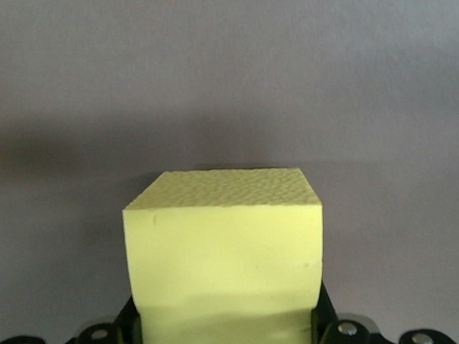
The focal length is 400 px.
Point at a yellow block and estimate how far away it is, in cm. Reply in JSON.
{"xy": [222, 242], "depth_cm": 12.4}
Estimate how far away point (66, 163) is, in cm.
19.6
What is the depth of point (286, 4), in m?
0.181
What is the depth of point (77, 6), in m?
0.182
